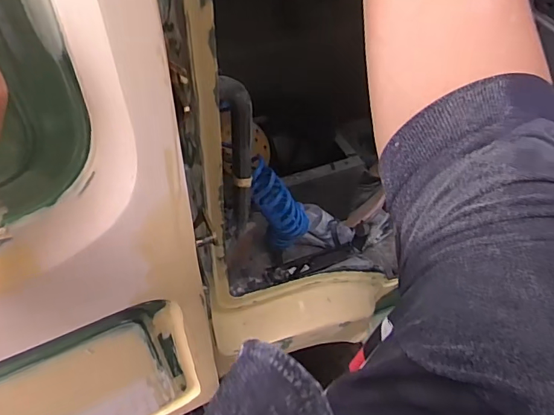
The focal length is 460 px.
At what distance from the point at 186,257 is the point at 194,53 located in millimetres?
177

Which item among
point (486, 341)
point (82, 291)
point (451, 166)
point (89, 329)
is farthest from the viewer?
point (89, 329)

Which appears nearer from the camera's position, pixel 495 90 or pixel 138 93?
pixel 495 90

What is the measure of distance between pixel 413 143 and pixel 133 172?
19.5 cm

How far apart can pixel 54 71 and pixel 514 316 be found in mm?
270

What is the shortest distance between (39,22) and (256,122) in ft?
2.893

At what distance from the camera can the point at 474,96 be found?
7.91 inches

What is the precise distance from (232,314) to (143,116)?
52.3cm

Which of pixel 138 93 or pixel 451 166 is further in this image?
pixel 138 93

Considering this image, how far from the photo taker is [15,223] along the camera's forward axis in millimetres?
324

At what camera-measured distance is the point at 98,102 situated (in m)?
0.281

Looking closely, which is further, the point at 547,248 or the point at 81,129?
the point at 81,129

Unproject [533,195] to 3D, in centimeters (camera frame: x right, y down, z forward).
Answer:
(10.9, -0.5, 19.4)

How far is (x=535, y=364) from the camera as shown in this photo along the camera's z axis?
0.572 feet

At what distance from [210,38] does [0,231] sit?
21.7 cm

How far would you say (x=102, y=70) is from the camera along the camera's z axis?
0.861 ft

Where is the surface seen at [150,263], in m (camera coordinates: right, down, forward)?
(-0.109, 0.048, 0.392)

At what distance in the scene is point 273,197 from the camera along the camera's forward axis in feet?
2.323

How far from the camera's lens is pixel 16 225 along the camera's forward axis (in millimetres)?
325

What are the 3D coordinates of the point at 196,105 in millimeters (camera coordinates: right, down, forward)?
(-74, -93, 417)

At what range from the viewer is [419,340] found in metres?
0.206

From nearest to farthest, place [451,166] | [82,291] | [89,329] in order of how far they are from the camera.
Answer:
[451,166]
[82,291]
[89,329]

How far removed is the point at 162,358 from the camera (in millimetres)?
567
